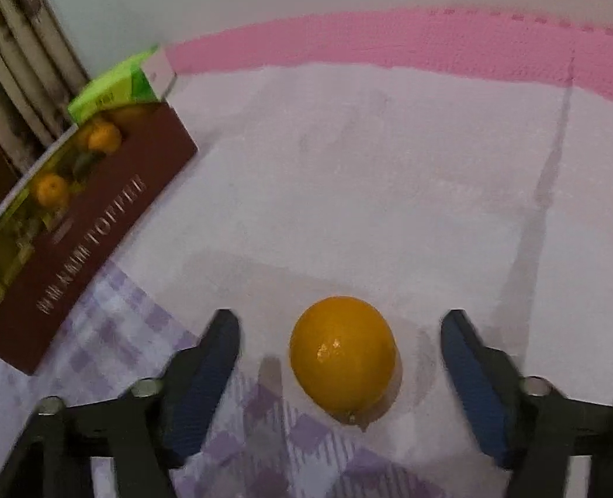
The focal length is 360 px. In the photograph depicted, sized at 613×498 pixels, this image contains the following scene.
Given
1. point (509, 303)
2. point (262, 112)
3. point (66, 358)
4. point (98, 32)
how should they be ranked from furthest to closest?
point (98, 32)
point (262, 112)
point (66, 358)
point (509, 303)

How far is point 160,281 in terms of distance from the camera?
0.645 feet

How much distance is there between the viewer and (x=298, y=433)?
0.122 meters

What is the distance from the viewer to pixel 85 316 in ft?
0.659

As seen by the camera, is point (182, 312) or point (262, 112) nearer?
point (182, 312)

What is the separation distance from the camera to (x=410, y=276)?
146 millimetres

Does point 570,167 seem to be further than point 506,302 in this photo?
Yes

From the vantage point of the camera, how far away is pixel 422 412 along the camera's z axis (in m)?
0.111

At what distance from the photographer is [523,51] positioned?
8.67 inches

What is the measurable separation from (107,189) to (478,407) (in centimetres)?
23.9

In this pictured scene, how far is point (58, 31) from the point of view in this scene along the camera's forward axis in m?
0.869

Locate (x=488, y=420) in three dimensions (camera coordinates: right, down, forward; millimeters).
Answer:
(41, 41, 70)

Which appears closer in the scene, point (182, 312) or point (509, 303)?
point (509, 303)

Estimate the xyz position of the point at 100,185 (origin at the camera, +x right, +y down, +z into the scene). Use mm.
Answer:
(-139, -39, 211)

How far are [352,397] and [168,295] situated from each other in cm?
12.6

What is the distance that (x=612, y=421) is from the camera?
5.4 centimetres

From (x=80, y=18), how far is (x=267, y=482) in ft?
3.898

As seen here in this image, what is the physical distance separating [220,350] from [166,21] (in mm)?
734

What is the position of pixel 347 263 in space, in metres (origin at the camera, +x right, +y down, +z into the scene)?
(0.019, 0.007, 0.161)

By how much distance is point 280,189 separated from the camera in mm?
209

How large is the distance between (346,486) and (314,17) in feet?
1.644

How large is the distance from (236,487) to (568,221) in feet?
0.583

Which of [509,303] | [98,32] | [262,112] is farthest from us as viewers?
[98,32]
